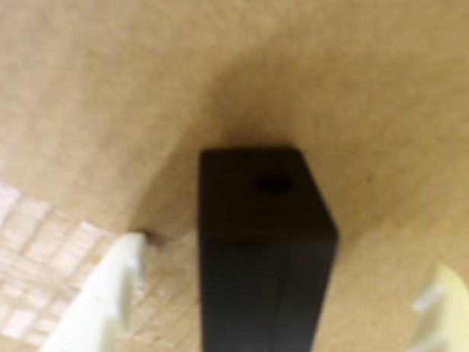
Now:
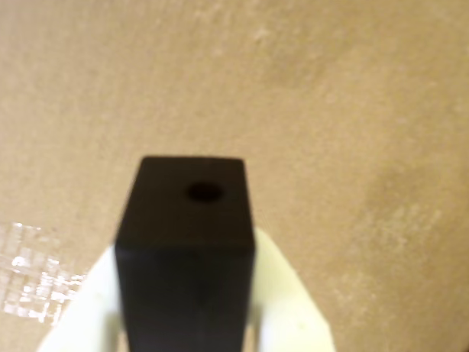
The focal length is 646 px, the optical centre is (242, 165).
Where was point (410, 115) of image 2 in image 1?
out of view
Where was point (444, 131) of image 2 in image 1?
out of view
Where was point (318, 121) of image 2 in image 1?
out of view
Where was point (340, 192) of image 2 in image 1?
out of view
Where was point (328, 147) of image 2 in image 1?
out of view
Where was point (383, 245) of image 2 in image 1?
out of view
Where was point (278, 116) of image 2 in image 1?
out of view
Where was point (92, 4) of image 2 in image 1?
out of view
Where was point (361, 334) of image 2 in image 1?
out of view
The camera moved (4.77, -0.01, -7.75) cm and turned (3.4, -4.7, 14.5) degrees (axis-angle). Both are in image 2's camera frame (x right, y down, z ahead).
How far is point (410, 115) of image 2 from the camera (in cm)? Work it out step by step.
In image 1: out of view, so can't triangulate
Depth ≈ 16.8 cm
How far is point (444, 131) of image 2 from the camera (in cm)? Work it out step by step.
In image 1: out of view, so can't triangulate
Depth ≈ 17.2 cm
